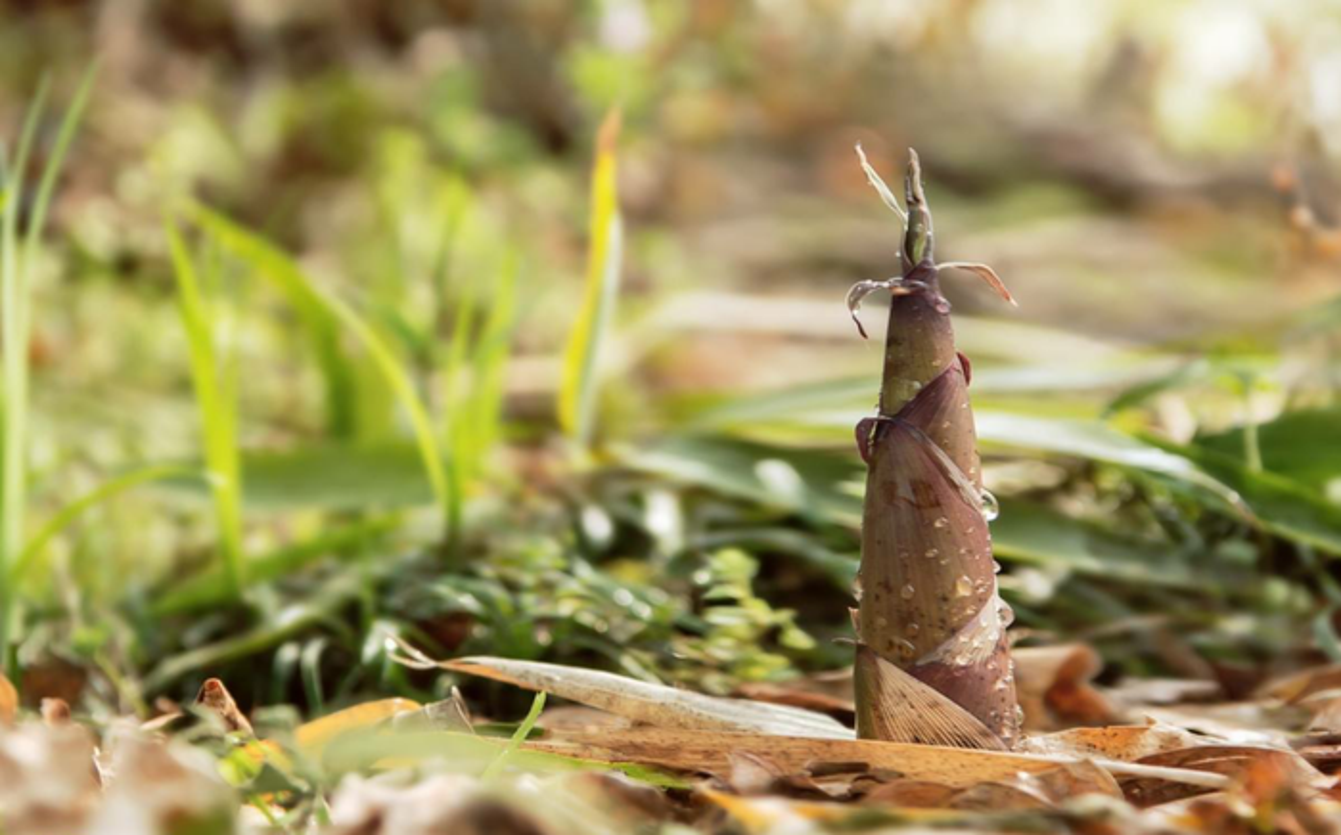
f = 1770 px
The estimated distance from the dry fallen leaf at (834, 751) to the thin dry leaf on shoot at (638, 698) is 6 centimetres.
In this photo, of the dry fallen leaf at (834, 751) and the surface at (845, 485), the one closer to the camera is the dry fallen leaf at (834, 751).
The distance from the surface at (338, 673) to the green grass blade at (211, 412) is 10 centimetres.
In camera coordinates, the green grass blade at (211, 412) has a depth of 62 centimetres.
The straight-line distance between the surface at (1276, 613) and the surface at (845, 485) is 15 centimetres.
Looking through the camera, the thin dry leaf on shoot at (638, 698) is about 47 centimetres away.
